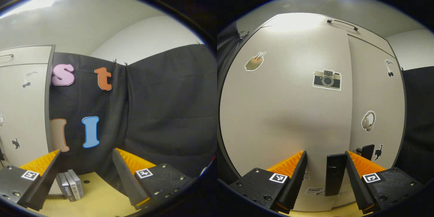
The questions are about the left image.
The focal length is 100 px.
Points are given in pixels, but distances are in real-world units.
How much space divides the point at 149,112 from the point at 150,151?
1.265ft

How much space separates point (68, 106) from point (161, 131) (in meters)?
0.780

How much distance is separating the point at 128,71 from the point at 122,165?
1.177 metres

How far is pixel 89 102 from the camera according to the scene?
2.594 feet

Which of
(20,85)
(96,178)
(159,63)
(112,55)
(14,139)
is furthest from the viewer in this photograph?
(112,55)

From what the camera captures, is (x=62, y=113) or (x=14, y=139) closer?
(x=14, y=139)

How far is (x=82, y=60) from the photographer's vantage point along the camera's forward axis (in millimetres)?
829

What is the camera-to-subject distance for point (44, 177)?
55 mm

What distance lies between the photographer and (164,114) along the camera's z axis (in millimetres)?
713

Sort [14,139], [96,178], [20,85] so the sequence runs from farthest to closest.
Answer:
[96,178] → [20,85] → [14,139]

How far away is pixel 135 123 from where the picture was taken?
0.904m

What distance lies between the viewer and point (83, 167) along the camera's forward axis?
73.0 cm

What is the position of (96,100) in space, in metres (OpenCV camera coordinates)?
(-0.104, -0.079, 0.830)

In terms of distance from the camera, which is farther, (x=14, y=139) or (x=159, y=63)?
(x=159, y=63)

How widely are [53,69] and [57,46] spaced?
1920 mm

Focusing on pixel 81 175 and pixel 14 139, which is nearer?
pixel 14 139

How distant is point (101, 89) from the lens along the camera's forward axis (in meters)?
0.866

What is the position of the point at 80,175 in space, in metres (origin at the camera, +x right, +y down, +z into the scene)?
(-0.225, 0.742, 0.696)

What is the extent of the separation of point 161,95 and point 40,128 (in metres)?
0.887

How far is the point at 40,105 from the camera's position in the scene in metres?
0.302

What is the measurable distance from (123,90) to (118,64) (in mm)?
411

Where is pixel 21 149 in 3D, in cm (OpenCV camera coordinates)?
(-32.7, 18.7, 23.0)

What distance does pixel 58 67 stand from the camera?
2.202 feet
